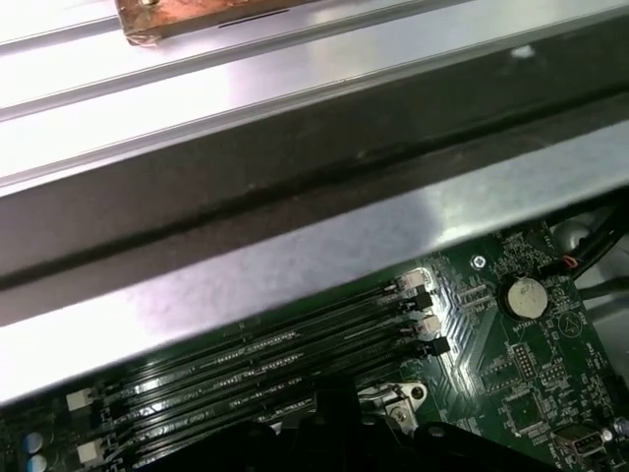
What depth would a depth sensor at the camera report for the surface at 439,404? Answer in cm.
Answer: That's 17.9 cm.
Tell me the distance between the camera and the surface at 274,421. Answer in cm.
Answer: The depth is 17.3 cm.
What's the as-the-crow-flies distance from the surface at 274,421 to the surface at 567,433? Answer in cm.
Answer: About 13.4 cm.
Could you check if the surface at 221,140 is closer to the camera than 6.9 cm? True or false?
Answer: true
